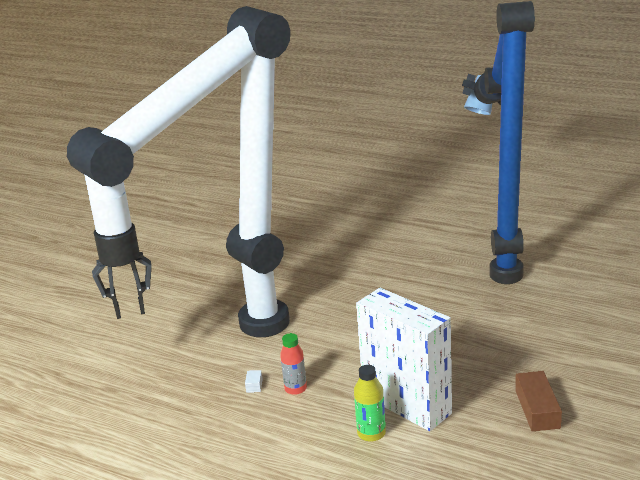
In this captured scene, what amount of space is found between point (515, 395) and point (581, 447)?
6.94 inches

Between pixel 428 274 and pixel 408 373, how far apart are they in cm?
53.4

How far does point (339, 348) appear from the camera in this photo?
1954mm

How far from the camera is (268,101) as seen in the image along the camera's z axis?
1815 mm

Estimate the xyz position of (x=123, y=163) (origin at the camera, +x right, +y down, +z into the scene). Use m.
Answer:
(-0.344, -0.134, 1.640)

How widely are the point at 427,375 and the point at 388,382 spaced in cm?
11.1

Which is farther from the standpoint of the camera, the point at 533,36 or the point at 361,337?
the point at 533,36

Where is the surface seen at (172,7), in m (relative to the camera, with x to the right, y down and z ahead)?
(-0.711, -1.121, 4.509)

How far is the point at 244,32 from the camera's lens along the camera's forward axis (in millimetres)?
1745

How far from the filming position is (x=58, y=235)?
8.224 feet

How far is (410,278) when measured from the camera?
85.55 inches

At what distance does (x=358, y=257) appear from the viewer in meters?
2.277

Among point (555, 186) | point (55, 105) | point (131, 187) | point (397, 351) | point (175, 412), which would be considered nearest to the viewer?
point (397, 351)

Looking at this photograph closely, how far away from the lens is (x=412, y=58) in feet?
11.668

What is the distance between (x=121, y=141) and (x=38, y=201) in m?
1.181

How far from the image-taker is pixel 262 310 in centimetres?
200.0

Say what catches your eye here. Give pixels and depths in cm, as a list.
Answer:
- bottle (369,405): 165.5 cm

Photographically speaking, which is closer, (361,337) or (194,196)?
(361,337)
